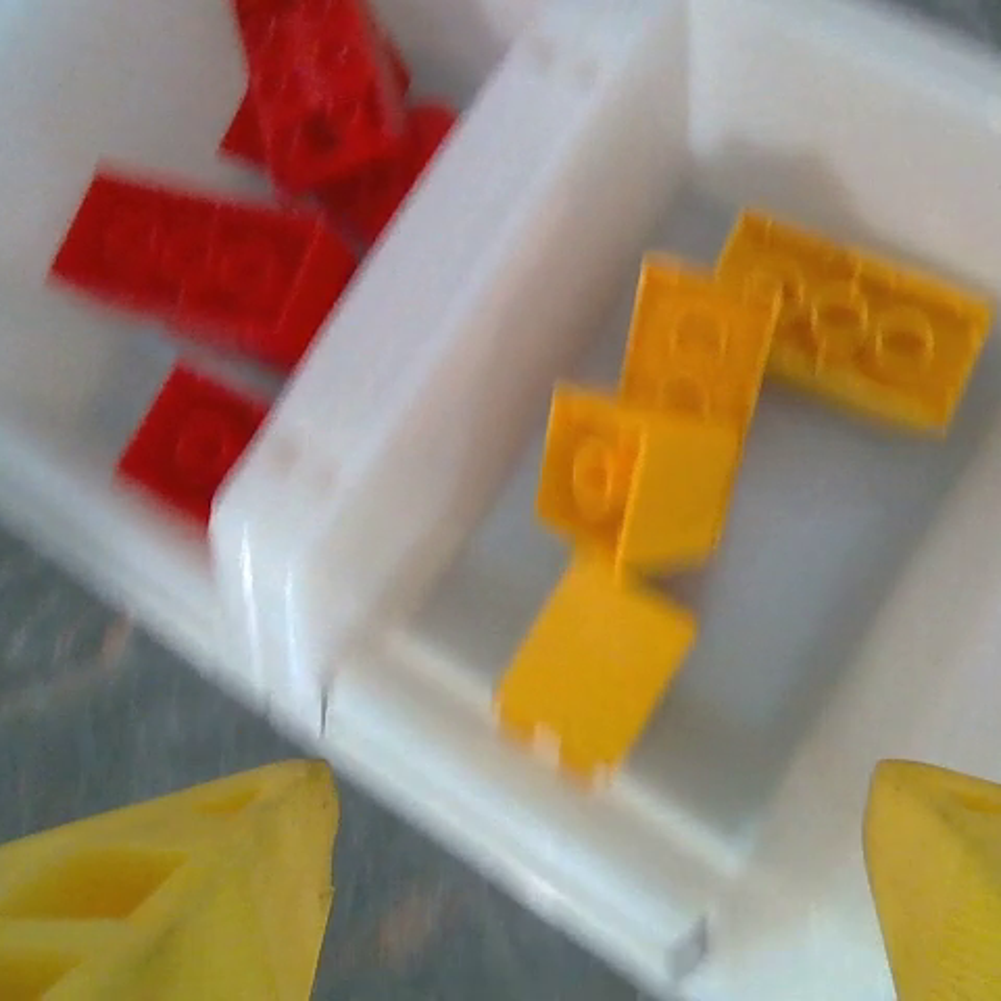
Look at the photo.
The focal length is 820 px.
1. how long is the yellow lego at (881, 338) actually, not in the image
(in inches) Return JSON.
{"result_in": 2.4}
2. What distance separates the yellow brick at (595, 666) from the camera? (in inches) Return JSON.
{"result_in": 7.0}
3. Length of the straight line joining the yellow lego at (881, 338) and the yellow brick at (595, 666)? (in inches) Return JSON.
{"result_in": 3.9}
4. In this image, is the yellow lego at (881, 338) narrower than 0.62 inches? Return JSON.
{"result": false}
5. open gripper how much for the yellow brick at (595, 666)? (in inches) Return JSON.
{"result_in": 1.2}
